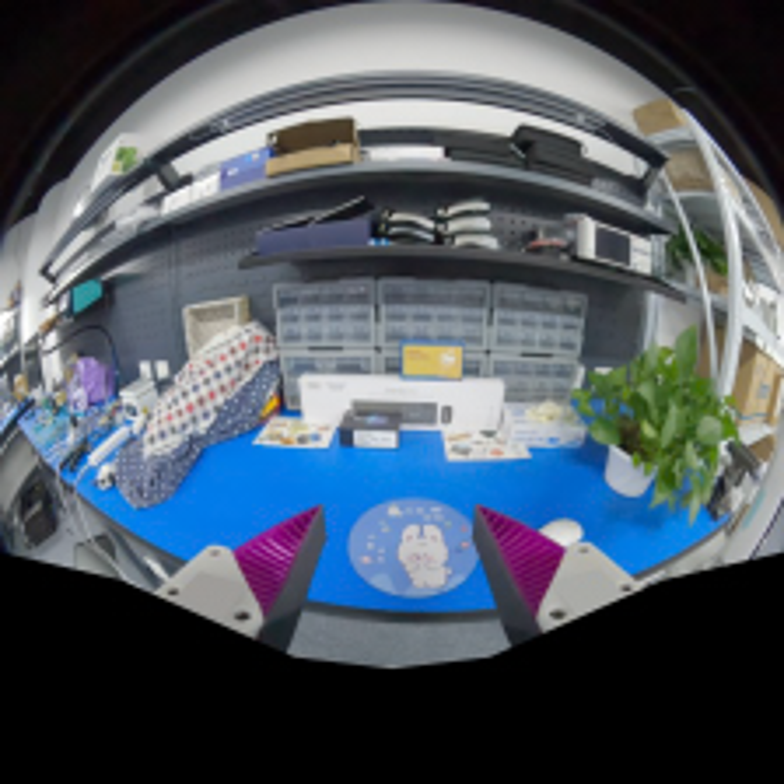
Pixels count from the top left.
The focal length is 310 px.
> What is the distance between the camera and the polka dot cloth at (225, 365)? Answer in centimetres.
74.0 cm
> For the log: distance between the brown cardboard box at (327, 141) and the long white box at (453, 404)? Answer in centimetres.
80.9 cm
